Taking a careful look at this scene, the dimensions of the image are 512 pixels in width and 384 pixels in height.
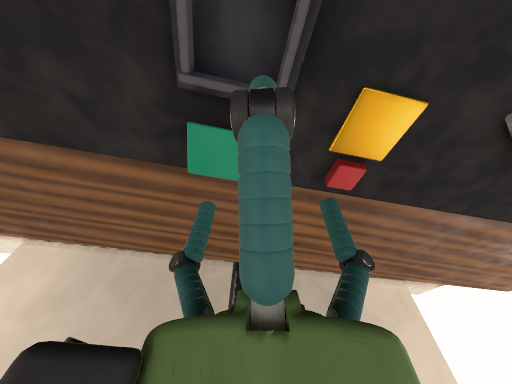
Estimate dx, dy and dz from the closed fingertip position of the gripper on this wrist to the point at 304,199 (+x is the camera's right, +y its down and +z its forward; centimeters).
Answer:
(8.5, 2.5, 21.1)

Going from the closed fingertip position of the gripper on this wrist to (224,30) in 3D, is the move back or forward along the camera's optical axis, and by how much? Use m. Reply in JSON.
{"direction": "forward", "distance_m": 0.023}

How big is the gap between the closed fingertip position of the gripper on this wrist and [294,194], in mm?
212

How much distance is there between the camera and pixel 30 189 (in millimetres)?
342

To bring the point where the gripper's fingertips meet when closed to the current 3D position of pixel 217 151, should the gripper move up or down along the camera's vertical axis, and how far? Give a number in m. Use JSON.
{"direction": "up", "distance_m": 0.038}

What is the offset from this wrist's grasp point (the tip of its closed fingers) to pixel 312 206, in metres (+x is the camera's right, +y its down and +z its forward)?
(0.104, 0.039, 0.224)

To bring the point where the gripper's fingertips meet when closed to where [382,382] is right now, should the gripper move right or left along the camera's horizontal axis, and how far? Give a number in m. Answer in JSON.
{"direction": "right", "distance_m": 0.016}

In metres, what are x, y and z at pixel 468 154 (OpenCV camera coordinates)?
(0.289, -0.051, 0.246)

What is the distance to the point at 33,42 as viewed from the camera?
172mm

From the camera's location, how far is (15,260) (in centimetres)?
183.2

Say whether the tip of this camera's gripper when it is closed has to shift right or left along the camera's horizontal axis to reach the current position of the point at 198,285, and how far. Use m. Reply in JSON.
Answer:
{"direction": "left", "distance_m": 0.039}

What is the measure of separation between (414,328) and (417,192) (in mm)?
2927

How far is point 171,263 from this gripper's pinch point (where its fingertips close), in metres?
0.09

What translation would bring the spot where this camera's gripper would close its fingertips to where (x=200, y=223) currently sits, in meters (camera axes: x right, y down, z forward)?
(-0.048, 0.034, 0.002)

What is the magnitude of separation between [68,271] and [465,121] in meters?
2.87

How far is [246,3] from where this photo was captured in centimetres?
14.4

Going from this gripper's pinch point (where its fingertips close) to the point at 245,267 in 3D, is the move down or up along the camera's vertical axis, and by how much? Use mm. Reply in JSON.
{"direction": "down", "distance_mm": 28}

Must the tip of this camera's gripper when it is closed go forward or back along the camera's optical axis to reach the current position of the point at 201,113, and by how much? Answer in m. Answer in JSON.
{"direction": "forward", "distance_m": 0.084}

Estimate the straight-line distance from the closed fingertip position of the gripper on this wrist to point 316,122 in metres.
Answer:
0.13

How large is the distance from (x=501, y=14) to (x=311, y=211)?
0.988ft
